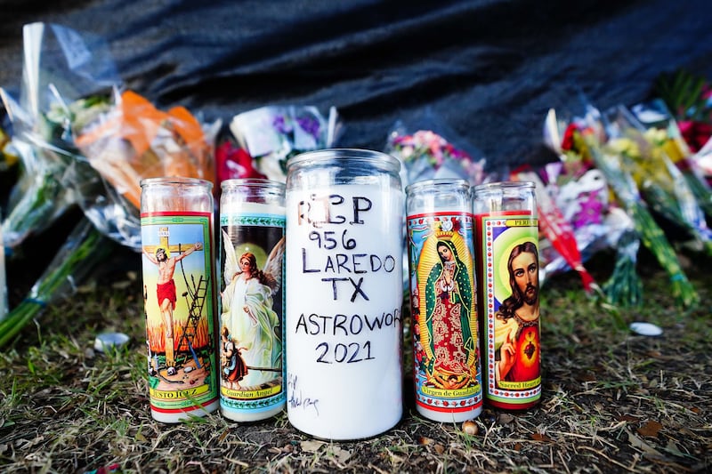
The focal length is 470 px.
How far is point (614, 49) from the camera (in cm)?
91.7
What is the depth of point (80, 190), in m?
0.684
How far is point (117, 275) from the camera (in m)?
0.814
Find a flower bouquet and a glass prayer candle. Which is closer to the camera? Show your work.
Flower bouquet: pixel (627, 198), depth ≈ 78.6 cm
Glass prayer candle: pixel (344, 293), depth ≈ 38.7 cm
Comparison: 38.7 < 78.6
Closer: glass prayer candle
